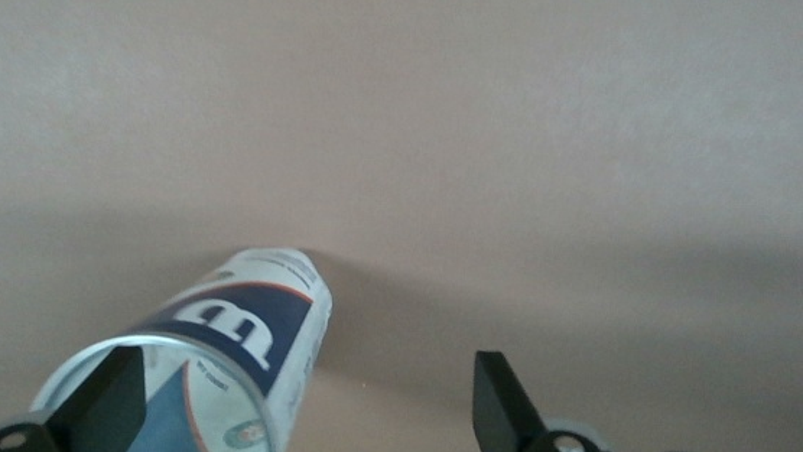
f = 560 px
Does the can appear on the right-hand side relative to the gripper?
no

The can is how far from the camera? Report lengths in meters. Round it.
0.17 meters

